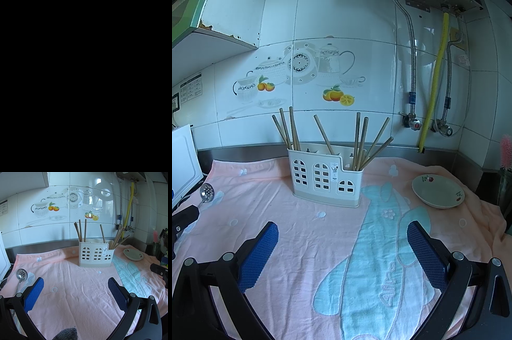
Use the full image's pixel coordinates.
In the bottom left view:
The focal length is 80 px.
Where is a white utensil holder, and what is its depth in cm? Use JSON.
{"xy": [95, 256], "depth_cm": 40.1}
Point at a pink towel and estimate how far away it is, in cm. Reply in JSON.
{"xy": [75, 294], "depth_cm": 27.6}
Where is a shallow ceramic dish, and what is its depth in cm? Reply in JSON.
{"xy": [133, 256], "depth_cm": 51.6}
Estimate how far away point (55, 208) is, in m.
0.394
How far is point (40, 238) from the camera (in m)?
0.457
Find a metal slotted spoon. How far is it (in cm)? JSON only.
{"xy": [21, 274], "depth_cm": 31.5}
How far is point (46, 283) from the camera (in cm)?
31.7
